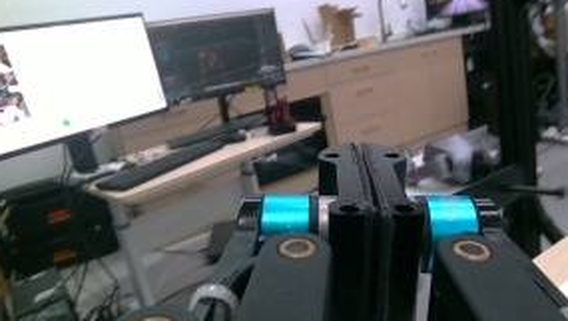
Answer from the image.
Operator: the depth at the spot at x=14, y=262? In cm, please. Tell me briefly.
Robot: From the lens, the spot at x=14, y=262 is about 239.7 cm away.
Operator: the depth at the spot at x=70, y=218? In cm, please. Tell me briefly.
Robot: From the lens, the spot at x=70, y=218 is about 245.3 cm away.
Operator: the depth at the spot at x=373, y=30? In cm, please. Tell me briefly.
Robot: From the lens, the spot at x=373, y=30 is about 349.3 cm away.
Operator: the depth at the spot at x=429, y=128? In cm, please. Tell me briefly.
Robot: From the lens, the spot at x=429, y=128 is about 329.5 cm away.
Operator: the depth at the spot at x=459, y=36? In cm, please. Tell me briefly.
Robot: From the lens, the spot at x=459, y=36 is about 332.9 cm away.
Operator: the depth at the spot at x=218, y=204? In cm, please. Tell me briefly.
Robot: From the lens, the spot at x=218, y=204 is about 191.1 cm away.
